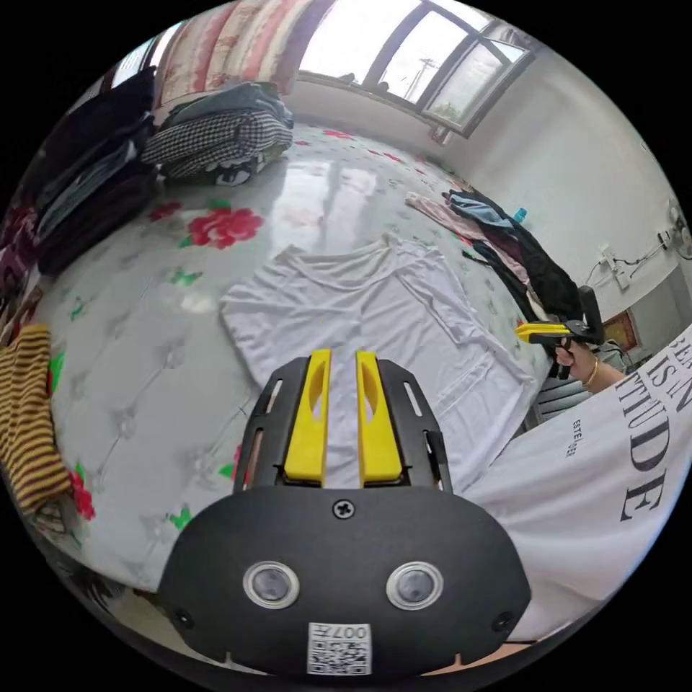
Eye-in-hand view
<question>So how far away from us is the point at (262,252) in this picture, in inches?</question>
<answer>about 11.2 in</answer>
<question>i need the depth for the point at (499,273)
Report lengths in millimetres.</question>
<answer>about 566 mm</answer>
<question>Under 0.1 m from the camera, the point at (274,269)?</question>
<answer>no</answer>
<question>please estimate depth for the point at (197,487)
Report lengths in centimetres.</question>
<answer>about 15.0 cm</answer>
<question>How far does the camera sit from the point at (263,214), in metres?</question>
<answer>about 0.322 m</answer>
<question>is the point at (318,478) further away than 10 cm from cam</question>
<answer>no</answer>
